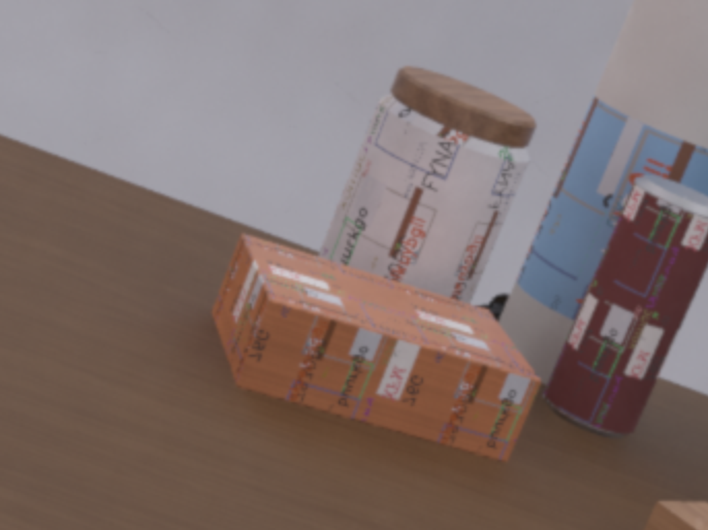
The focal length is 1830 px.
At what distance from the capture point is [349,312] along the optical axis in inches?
33.15

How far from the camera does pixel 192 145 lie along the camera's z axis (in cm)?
138.9

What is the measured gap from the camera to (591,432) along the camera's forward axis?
96.2cm

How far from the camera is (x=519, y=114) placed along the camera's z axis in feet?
3.127

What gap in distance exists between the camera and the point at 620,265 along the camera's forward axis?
94.5 centimetres

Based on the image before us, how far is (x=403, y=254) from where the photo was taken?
3.063 ft

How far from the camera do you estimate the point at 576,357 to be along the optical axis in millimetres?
959

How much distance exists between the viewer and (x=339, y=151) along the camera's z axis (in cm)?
139.1
